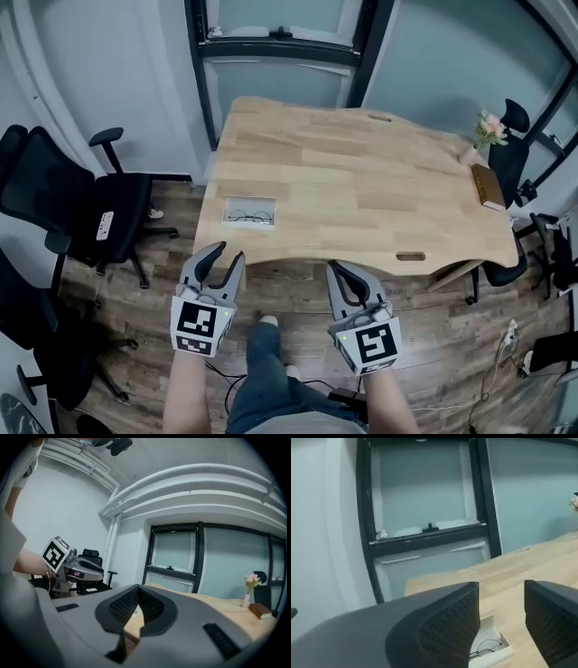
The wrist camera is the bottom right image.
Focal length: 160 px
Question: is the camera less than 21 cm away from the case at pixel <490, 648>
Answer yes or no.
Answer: No.

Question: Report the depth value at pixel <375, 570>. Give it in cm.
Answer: 119.1 cm.

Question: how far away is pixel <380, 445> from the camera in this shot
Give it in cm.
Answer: 105.0 cm.

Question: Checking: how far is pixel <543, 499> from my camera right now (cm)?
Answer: 124.8 cm.

